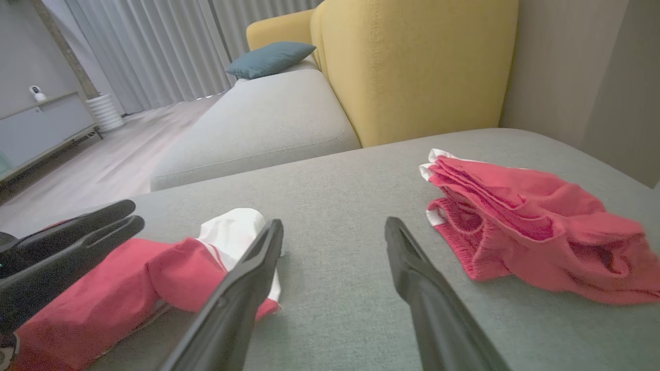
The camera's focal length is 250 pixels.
The picture puts the garment at (103, 293) at a depth of 18.5 cm.
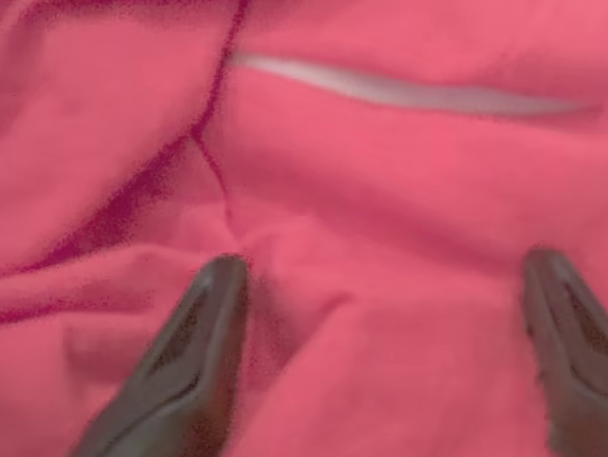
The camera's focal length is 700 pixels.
The picture puts pixel (83, 59) at a depth of 12.4 cm.
